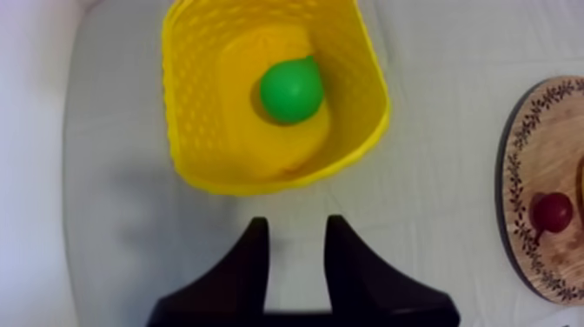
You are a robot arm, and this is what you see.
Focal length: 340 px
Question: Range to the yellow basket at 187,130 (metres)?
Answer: Roughly 0.302 m from the viewpoint.

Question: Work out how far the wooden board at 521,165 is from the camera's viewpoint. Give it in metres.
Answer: It's 0.346 m away.

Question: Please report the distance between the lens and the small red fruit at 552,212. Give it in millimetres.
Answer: Roughly 307 mm.

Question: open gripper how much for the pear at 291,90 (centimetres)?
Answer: About 6.7 cm.

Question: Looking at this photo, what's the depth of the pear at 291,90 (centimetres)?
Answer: Somewhere near 33.7 cm.

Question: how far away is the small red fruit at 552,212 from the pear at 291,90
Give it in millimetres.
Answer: Just about 337 mm.

